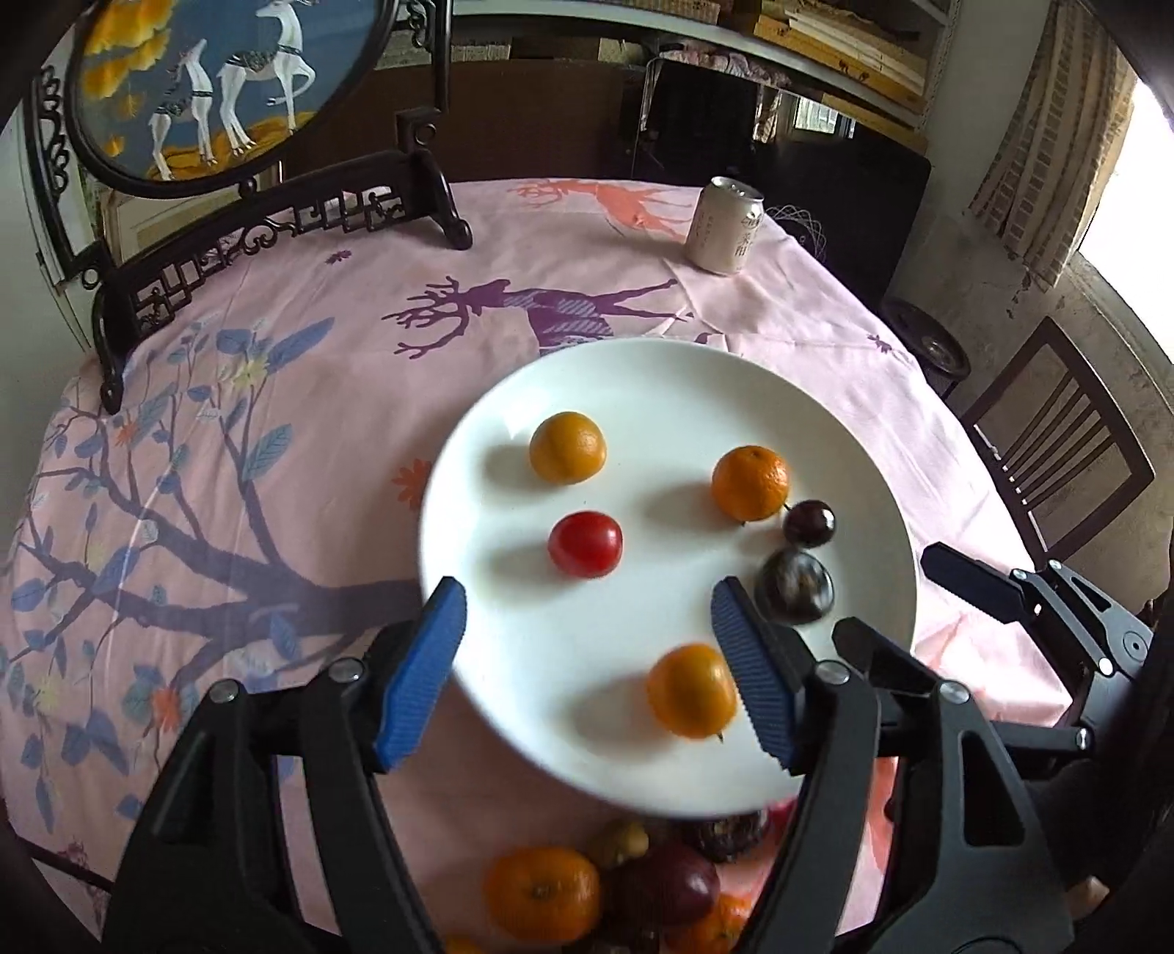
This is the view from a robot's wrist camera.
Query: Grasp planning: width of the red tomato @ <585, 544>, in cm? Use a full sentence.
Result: The width of the red tomato @ <585, 544> is 3.3 cm.
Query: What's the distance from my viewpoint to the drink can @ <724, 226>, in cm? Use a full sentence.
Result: From the lens, the drink can @ <724, 226> is about 36.5 cm away.
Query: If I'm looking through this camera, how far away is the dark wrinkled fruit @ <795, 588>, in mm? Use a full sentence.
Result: Seen from the camera, the dark wrinkled fruit @ <795, 588> lies at a depth of 189 mm.
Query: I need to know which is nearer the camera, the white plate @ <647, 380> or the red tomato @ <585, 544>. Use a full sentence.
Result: Looking at the white plate @ <647, 380> and the red tomato @ <585, 544>, what sits nearer the lens is the red tomato.
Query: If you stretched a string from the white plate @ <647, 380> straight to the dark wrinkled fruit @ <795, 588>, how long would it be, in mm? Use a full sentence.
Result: As the crow flies, the white plate @ <647, 380> to the dark wrinkled fruit @ <795, 588> is 149 mm.
